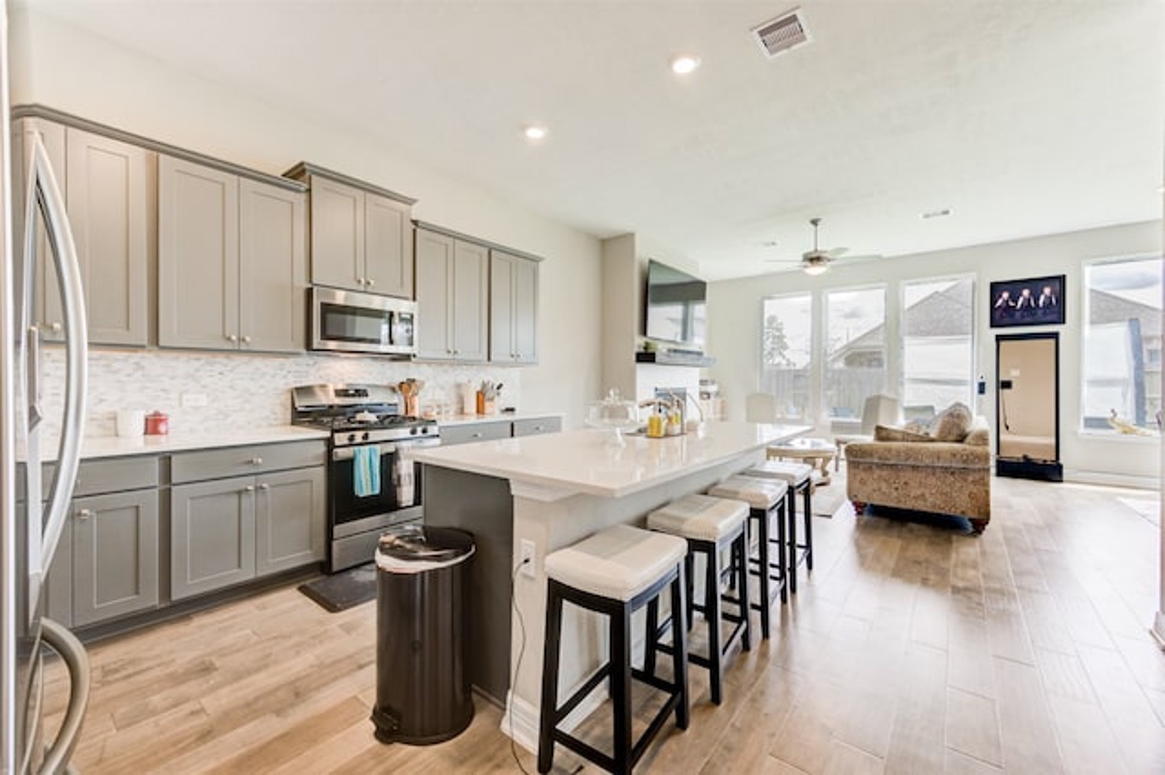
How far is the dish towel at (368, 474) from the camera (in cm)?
306.2
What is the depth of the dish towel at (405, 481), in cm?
332.0
